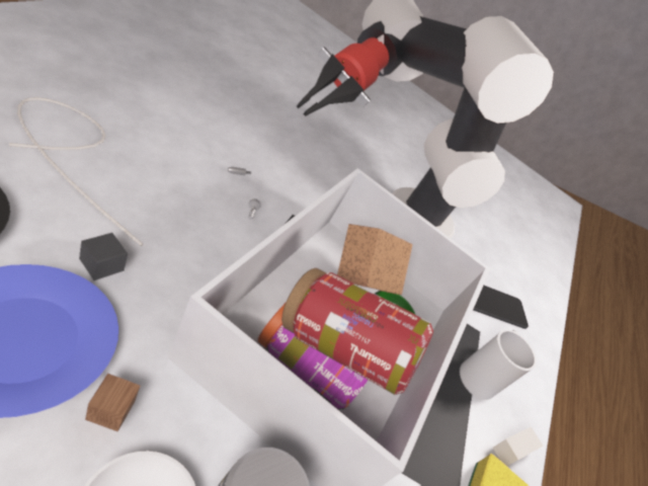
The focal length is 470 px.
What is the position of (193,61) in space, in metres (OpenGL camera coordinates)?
(-0.269, 0.378, -1.000)

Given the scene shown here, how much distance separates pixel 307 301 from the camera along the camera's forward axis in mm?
485

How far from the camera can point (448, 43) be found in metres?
0.72

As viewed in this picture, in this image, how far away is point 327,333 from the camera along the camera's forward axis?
475 mm

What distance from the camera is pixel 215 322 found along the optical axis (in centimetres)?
46.9

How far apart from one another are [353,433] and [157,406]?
21.3 cm

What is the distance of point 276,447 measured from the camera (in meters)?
0.52

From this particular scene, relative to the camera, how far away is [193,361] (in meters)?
0.52

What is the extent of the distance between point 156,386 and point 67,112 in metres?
0.47

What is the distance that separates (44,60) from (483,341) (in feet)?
2.85

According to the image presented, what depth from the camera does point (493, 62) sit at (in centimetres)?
64.1

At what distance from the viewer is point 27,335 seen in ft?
1.64

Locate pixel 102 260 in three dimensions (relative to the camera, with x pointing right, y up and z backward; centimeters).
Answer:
(-25.3, -2.0, -55.6)

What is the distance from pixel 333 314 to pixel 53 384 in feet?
0.92

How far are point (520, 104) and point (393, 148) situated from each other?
0.45 m

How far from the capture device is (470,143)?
2.481ft

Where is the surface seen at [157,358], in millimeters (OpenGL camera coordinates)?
(-186, -130, -541)

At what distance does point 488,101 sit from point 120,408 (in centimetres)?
60.2

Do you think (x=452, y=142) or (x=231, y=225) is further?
(x=452, y=142)
